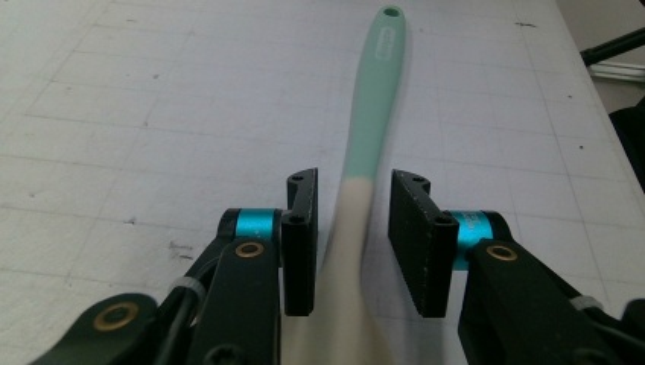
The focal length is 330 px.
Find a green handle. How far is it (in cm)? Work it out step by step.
Position in the image: (382, 57)
Opposite edges: (355, 89), (394, 96)
Size in pixels = √((394 − 355)² + (96 − 89)²) = 40 px
True size ≈ 1.7 cm
Depth = focal length × true size ÷ size in pixels = 330 × 1.7 ÷ 40 = 14.0 cm
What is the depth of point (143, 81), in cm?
14.3
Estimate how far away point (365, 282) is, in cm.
10.3
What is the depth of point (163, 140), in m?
0.127
